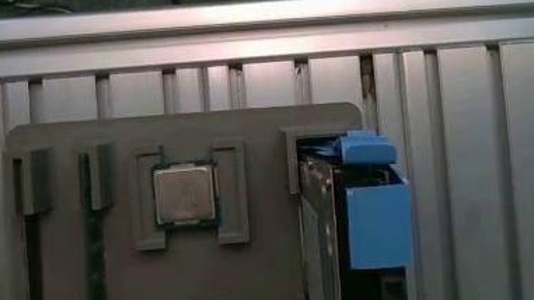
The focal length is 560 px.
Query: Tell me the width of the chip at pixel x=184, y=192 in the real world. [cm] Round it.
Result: Around 4 centimetres
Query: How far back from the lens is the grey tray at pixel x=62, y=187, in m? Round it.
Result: Around 0.32 metres
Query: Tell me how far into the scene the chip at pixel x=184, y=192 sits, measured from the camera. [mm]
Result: Around 312 millimetres
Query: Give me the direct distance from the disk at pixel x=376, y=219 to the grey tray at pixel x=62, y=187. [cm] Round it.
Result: Around 21 centimetres
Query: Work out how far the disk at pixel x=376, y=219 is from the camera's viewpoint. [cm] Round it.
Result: Around 18 centimetres
